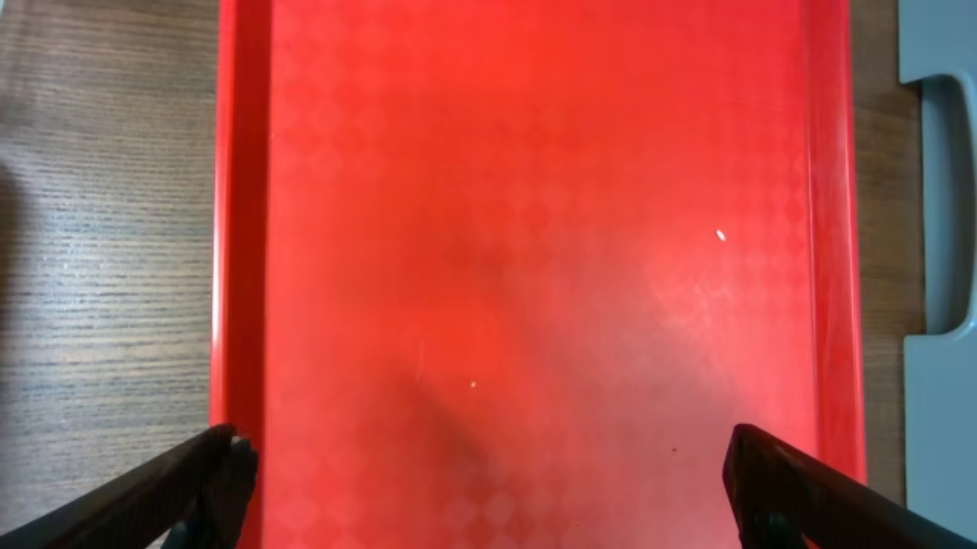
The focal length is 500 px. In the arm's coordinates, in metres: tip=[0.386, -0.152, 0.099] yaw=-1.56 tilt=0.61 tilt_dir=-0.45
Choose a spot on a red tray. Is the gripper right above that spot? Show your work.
Red tray: at (538, 261)
Going straight down, the gripper lands at: (406, 381)
Offset right in the image ≈ 0.055 m
Offset up in the image ≈ 0.049 m
Image right, in the arm's axes = (cos(yaw), sin(yaw)) = (cos(-1.56), sin(-1.56)) = (0.011, -1.000)
Image up, in the arm's axes = (-sin(yaw), cos(yaw)) = (1.000, 0.011)
Move = offset right × image right + offset up × image up = 0.055 × (0.011, -1.000) + 0.049 × (1.000, 0.011) = (0.050, -0.054) m
Target = tip + move = (0.386, -0.152) + (0.050, -0.054) = (0.436, -0.206) m
Length of the move = √(0.050² + (-0.054)²) = 0.074 m
Lined up (within 0.02 m)? 0.074 ≥ 0.02, so no
